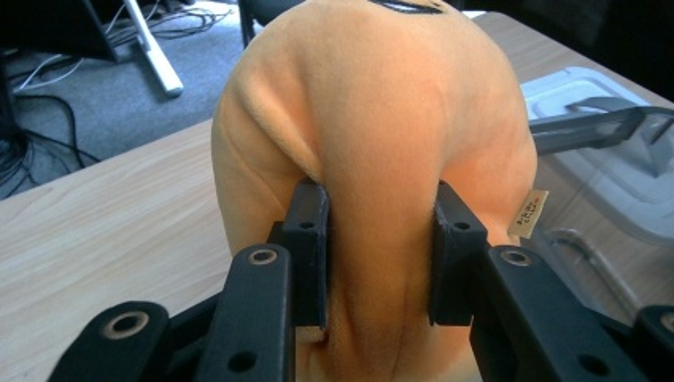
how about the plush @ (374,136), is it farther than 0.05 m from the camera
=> yes
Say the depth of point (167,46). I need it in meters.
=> 1.626
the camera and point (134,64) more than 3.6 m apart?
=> no
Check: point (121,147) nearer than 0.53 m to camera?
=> no
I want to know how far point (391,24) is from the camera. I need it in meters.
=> 0.085
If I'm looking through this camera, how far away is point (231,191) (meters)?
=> 0.101
